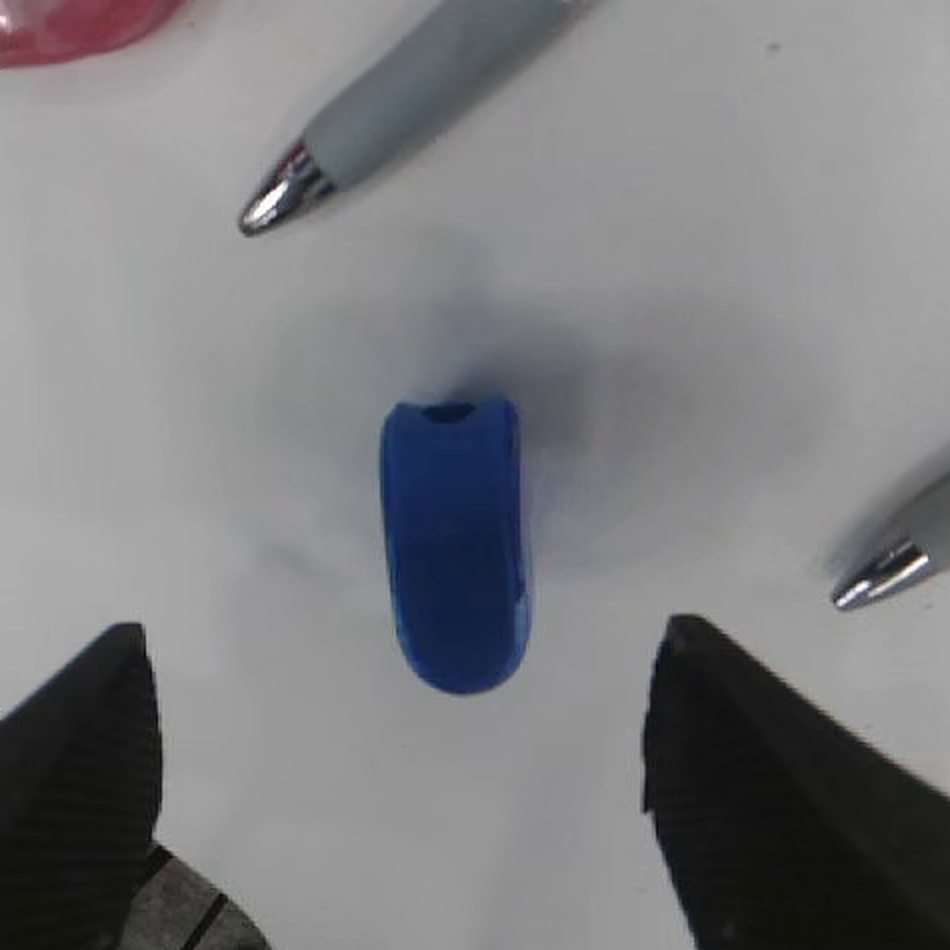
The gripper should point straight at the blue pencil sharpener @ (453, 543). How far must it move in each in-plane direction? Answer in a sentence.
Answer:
To face the blue pencil sharpener @ (453, 543) head-on, the hand should translate 8 millimetres right and 6 millimetres up.
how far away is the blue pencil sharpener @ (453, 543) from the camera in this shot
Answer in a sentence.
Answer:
The depth of the blue pencil sharpener @ (453, 543) is 133 millimetres.
